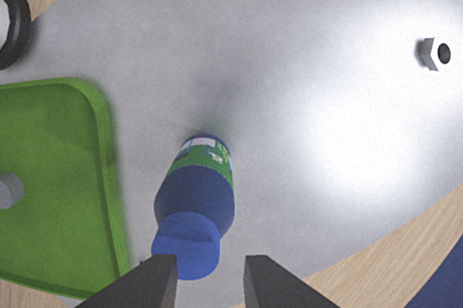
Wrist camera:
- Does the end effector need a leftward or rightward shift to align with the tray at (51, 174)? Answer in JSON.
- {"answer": "left"}
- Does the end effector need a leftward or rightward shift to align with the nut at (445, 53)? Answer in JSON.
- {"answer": "right"}
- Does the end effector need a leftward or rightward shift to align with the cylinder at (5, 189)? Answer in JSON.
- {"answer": "left"}
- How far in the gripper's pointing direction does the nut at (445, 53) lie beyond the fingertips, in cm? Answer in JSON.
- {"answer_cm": 13.5}
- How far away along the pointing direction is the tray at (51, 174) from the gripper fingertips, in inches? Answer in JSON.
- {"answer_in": 6.1}
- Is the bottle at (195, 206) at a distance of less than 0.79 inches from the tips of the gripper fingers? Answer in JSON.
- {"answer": false}
